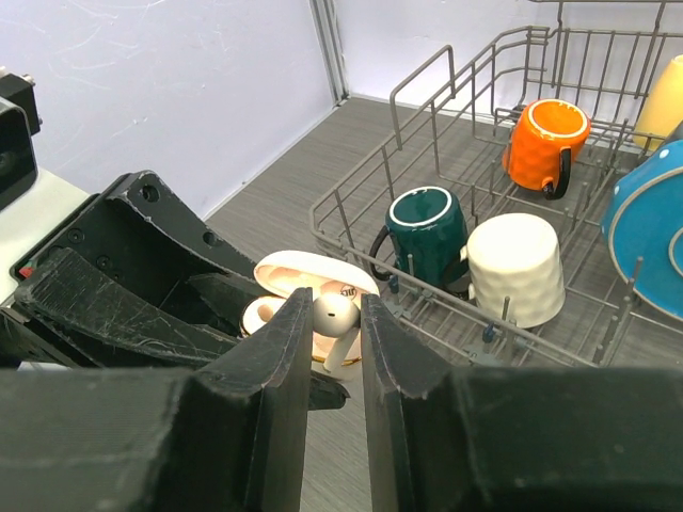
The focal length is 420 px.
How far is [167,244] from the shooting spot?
18.0 centimetres

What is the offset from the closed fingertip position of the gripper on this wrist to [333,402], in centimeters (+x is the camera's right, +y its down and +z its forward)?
(-0.1, 4.2, 2.1)

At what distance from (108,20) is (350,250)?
0.478 m

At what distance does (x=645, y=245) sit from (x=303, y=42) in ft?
2.332

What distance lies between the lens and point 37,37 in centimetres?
50.4

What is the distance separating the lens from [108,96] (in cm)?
58.9

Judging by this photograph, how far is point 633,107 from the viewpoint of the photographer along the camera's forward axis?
592mm

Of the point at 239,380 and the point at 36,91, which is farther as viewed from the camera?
the point at 36,91

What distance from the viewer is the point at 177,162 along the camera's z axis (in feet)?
2.321

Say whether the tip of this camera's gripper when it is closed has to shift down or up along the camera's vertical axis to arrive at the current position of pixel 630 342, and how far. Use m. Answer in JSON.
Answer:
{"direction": "down", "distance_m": 0.073}

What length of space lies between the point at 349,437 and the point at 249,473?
39.7 centimetres

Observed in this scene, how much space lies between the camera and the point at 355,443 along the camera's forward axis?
422 mm

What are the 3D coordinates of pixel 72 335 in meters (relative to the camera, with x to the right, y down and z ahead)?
(-0.097, 0.028, 0.147)

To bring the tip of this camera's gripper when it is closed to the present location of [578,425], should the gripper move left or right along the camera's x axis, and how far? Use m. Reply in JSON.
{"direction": "right", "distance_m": 0.021}

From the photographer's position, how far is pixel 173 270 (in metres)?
0.194

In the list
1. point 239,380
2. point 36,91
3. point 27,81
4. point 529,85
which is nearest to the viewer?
point 239,380

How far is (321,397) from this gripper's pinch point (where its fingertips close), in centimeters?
4.4

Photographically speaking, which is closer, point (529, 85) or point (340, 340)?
point (340, 340)

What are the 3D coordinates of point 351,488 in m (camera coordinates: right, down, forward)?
(0.008, 0.222, 0.395)

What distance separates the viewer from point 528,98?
0.684 m

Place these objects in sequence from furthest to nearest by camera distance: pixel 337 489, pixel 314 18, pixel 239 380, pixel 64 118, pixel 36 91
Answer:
pixel 314 18, pixel 64 118, pixel 36 91, pixel 337 489, pixel 239 380

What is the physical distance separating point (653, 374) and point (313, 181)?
70.3cm

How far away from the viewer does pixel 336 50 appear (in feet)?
2.866

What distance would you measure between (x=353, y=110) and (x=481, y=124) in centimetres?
26.2

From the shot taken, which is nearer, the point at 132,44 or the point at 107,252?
the point at 107,252

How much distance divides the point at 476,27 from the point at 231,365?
73.7 cm

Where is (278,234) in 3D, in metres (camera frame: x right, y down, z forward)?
(-0.101, -0.033, 0.651)
